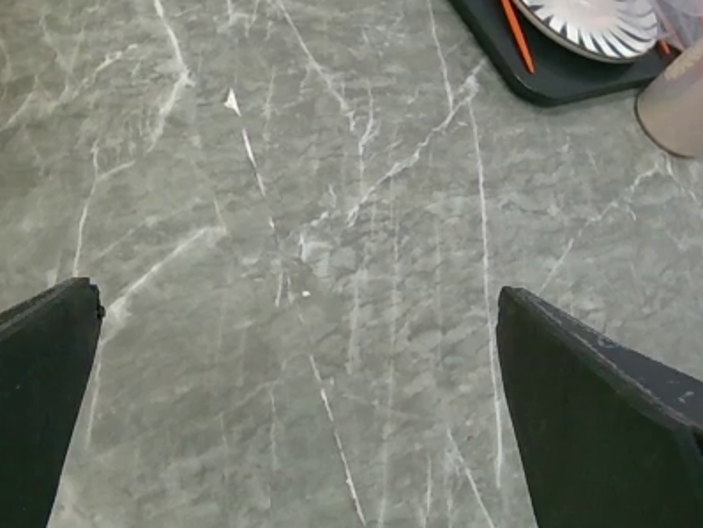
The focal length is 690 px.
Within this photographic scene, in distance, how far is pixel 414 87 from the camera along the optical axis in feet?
1.96

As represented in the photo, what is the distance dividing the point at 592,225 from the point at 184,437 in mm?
387

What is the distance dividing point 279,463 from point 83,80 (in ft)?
0.97

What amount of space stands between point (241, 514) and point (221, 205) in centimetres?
20.0

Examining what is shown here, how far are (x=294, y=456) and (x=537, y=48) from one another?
481mm

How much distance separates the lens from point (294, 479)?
1.339ft

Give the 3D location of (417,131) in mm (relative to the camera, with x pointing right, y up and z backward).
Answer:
(55, 111, -574)

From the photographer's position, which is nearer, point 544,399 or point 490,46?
point 544,399

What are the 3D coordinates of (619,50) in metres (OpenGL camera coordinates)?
(0.279, 0.223, -0.715)

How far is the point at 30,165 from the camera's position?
0.43m

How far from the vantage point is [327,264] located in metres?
0.48

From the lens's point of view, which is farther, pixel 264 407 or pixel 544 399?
pixel 264 407

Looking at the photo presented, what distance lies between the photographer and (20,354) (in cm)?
11.0

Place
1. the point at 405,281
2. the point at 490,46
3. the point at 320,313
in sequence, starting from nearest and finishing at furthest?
the point at 320,313 < the point at 405,281 < the point at 490,46

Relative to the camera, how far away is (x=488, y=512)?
0.44m

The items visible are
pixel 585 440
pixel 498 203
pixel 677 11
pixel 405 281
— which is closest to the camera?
pixel 585 440

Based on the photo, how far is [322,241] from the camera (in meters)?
0.49

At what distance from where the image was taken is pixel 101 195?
1.452ft

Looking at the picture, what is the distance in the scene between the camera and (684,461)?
0.244 feet

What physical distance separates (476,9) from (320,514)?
50.3 cm

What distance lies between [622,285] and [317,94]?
11.65 inches

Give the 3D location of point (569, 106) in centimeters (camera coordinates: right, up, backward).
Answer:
(21.0, 15.2, -66.4)
